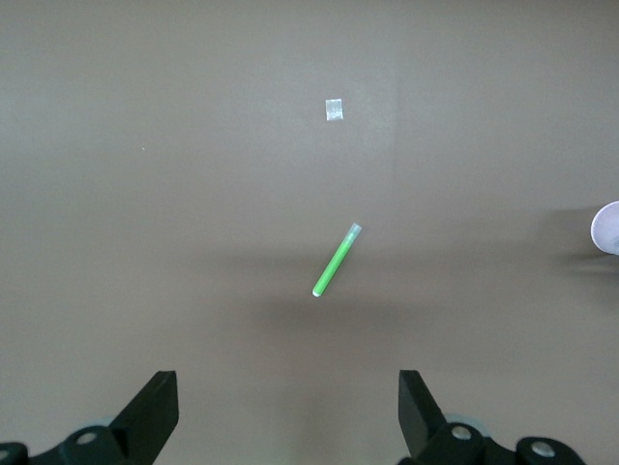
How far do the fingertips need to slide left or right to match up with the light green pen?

That's 0.027 meters right.

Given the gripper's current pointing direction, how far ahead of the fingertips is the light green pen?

About 0.426 meters along the axis.

